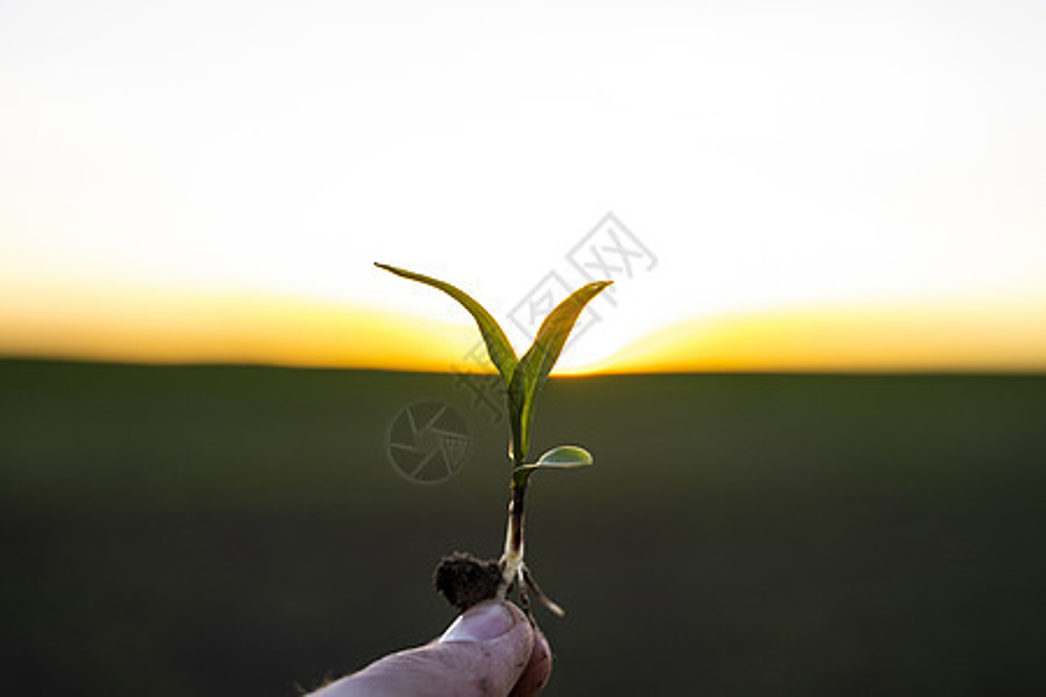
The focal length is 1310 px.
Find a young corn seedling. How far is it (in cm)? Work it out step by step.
Position in the image: (521, 414)
Edges: (498, 595), (572, 293)
Apparent size = sqrt((572 - 498)^2 + (595 - 293)^2) = 311 px
Real size: about 6.7 cm
Depth = focal length * real size / apparent size = 1310 * 6.7 / 311 = 28.2 cm
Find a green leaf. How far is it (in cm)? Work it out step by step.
Position in the image: (542, 363)
Edges: (512, 456), (582, 286)
Apparent size = sqrt((582 - 512)^2 + (456 - 286)^2) = 184 px
Real size: about 4.0 cm
Depth = focal length * real size / apparent size = 1310 * 4.0 / 184 = 28.5 cm
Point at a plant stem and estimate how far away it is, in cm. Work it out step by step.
Position in the image: (514, 540)
Edges: (503, 598), (519, 482)
Apparent size = sqrt((519 - 503)^2 + (598 - 482)^2) = 117 px
Real size: about 2.5 cm
Depth = focal length * real size / apparent size = 1310 * 2.5 / 117 = 28.0 cm
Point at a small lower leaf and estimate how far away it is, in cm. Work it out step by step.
Position in the image: (554, 463)
Edges: (512, 475), (589, 454)
Apparent size = sqrt((589 - 512)^2 + (475 - 454)^2) = 80 px
Real size: about 1.7 cm
Depth = focal length * real size / apparent size = 1310 * 1.7 / 80 = 27.8 cm
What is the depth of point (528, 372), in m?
0.290
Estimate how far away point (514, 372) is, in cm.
29.1
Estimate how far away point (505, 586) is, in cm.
27.8
